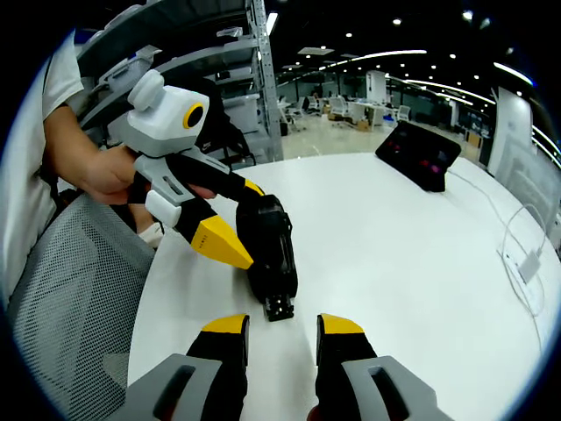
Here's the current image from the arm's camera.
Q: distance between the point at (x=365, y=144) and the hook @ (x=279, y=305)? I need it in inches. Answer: About 125 inches, straight-line.
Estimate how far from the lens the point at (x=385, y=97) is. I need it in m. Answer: I'd say 3.87 metres.
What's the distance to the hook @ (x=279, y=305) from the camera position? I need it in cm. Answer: 16 centimetres.
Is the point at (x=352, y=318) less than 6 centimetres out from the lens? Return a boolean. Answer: False
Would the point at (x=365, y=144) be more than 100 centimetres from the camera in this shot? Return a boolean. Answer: True
